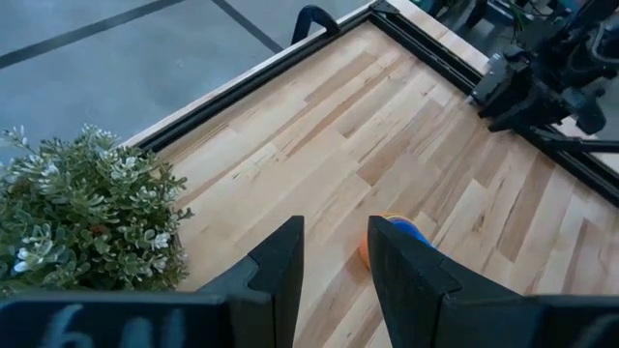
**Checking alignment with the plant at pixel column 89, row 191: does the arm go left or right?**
Left

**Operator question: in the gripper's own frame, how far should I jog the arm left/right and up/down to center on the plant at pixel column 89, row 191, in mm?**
Left by 168 mm, down by 30 mm

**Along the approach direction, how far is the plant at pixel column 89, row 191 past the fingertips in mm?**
106 mm

